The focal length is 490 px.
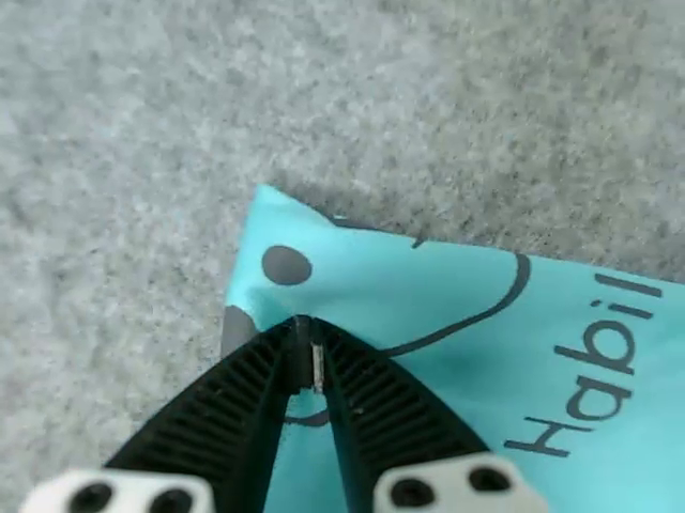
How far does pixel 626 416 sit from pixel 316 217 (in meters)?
0.100

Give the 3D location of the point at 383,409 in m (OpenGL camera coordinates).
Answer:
(0.010, -0.030, -0.092)

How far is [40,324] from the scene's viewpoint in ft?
0.391

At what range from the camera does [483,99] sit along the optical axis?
0.119 m

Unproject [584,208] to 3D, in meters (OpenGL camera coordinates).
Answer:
(0.068, 0.011, -0.130)

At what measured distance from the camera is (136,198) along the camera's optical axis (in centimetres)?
11.4

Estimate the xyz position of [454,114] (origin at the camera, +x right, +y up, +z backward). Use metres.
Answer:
(0.030, 0.033, -0.119)

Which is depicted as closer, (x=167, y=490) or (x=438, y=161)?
(x=167, y=490)

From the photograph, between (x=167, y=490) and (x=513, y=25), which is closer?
(x=167, y=490)

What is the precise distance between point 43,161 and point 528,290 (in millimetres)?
119

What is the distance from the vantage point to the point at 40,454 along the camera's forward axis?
12.7 centimetres

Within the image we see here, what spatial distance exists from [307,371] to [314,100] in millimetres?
64

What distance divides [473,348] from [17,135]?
0.119m

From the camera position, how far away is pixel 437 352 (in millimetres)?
126

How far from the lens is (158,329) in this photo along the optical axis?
4.85 inches

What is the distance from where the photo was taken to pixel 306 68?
11.2 centimetres

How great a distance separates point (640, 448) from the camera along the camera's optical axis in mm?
134

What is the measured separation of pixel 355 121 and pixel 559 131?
2.06 inches

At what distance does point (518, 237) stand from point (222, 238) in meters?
0.077

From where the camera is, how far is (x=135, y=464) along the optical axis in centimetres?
7.9

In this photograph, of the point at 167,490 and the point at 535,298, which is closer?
the point at 167,490
